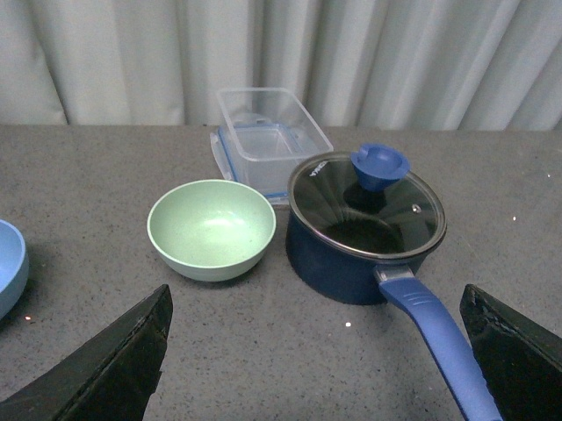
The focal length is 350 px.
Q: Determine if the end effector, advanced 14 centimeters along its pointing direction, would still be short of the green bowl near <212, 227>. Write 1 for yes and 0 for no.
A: 1
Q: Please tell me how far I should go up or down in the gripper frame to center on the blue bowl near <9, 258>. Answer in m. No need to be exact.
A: down by 0.14 meters
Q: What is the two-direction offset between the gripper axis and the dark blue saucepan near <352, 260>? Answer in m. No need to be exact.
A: right by 0.06 meters / down by 0.13 meters
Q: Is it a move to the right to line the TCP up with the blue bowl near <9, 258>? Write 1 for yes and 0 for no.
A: 0
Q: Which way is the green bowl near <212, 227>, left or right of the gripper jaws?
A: left
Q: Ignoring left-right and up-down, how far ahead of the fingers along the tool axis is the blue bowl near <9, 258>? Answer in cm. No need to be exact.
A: 20 centimeters
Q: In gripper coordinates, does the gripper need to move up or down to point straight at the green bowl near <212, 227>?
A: down
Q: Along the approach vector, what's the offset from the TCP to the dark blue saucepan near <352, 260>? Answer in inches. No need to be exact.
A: 7 inches
